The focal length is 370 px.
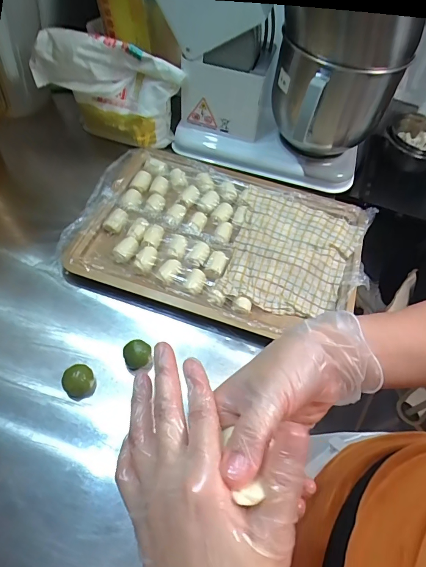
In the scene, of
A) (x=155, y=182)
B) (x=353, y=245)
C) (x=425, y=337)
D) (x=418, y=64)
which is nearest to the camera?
(x=425, y=337)

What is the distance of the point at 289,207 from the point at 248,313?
255mm

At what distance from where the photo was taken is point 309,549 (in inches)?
12.26

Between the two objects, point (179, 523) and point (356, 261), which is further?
point (356, 261)

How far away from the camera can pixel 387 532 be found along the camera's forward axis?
25.3cm

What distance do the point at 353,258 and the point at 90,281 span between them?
0.454 metres

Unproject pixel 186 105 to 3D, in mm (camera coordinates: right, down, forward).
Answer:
(-58, -386, 794)

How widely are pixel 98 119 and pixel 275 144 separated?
1.316 ft

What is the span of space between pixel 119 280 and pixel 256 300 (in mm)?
224

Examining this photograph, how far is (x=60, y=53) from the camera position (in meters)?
0.714

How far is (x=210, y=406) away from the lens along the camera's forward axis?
20.9 centimetres

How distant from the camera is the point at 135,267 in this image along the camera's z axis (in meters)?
0.613

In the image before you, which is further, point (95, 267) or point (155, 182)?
point (155, 182)

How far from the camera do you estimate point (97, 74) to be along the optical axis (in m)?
0.765

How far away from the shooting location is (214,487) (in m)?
0.177

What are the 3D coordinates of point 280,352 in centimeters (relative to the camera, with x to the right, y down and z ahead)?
(4.2, 4.3, 22.8)

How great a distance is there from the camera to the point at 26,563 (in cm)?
40.7

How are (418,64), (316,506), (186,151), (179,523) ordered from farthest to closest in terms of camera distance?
(418,64)
(186,151)
(316,506)
(179,523)

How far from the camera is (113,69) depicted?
76.2 centimetres

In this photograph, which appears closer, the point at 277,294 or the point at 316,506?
the point at 316,506

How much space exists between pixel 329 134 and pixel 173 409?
0.640 metres

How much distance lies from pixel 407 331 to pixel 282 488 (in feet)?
0.537

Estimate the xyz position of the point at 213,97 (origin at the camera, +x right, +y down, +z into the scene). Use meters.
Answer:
(0.001, -0.442, 0.870)
